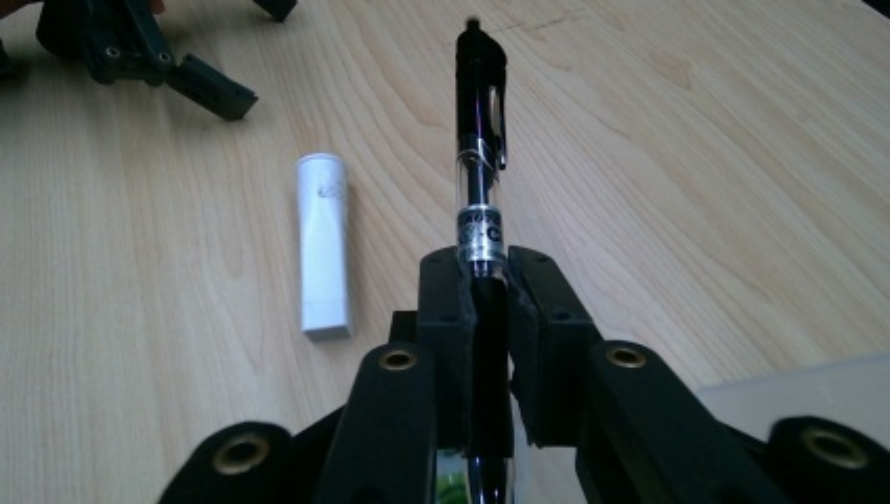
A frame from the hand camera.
[request] How broad is the white tube at x=326, y=246 (cm)? Answer in a sentence.
[reply] The white tube at x=326, y=246 has a width of 1.9 centimeters.
[request] Please compare the white tube at x=326, y=246 and the table at x=737, y=158 and say which is nearer to the camera. Answer in a sentence.
[reply] Of the white tube at x=326, y=246 and the table at x=737, y=158, nearest the camera position is the white tube.
[request] Checking: how far is the table at x=737, y=158 from the white tube at x=326, y=246 (cm)? Answer in a sentence.
[reply] In the real scene, the table at x=737, y=158 and the white tube at x=326, y=246 are separated by 23.6 centimeters, point to point.
